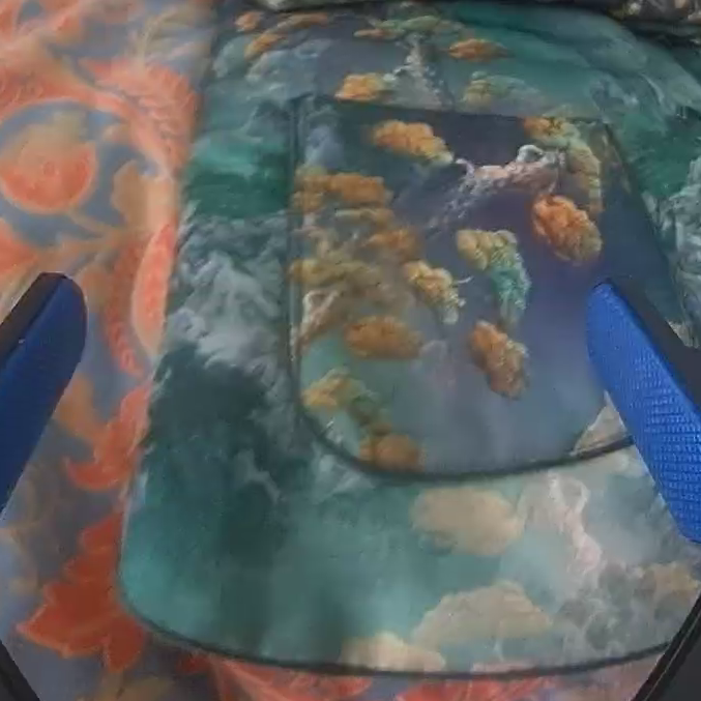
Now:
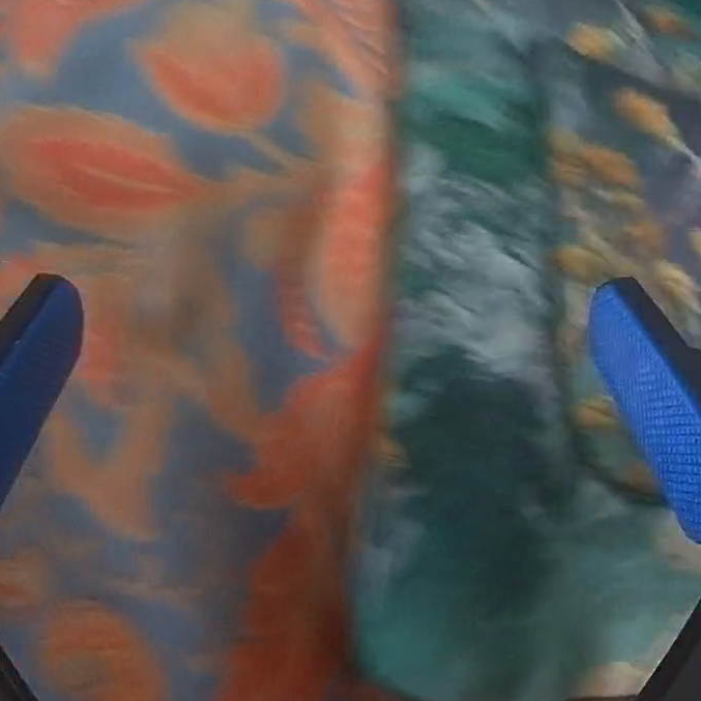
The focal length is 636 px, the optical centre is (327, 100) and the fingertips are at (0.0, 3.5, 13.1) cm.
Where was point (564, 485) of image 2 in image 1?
[293, 458]
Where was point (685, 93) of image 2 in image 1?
[469, 109]
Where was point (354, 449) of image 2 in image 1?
[140, 434]
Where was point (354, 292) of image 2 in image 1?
[157, 320]
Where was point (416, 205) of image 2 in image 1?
[181, 245]
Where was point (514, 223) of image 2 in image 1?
[255, 247]
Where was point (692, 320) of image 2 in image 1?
[451, 312]
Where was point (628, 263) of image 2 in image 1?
[368, 268]
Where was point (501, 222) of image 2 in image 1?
[240, 247]
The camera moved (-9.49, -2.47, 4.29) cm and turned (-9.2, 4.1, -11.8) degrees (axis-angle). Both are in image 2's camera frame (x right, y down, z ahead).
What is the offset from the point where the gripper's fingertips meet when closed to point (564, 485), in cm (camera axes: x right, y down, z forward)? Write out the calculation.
Same point in image 1: (293, 458)
Lens distortion: too large to triangulate
Depth by eye ≈ 12.2 cm
Right of the camera ≈ 5.6 cm
Down from the camera ≈ 9.1 cm
Offset = (right, down, depth) − fingertips = (5.6, 9.1, 12.2) − (0.0, 3.5, 13.1) = (5.6, 5.6, -0.9) cm
Between the fingers? no
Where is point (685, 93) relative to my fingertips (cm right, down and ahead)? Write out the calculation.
Same point in image 1: (469, 109)
Lens distortion: too large to triangulate
Depth by eye ≈ 21.5 cm
Right of the camera ≈ 13.7 cm
Down from the camera ≈ -0.2 cm
Offset = (right, down, depth) − fingertips = (13.7, -0.2, 21.5) − (0.0, 3.5, 13.1) = (13.7, -3.7, 8.4) cm
Between the fingers? no
